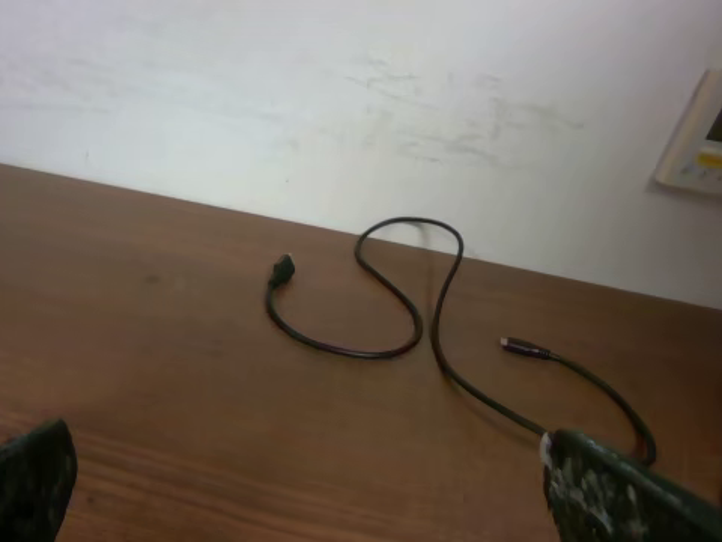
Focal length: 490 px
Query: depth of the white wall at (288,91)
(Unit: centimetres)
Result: About 55.8 cm from the camera.
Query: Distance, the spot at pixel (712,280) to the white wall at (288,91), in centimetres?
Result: Approximately 57.3 cm.
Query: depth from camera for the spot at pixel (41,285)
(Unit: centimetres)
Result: It's about 40.0 cm away.
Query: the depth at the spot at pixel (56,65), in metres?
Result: Estimated at 0.549 m.
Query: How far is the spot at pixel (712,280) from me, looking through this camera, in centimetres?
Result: Close to 64.9 cm.
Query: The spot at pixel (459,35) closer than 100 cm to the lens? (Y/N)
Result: Y
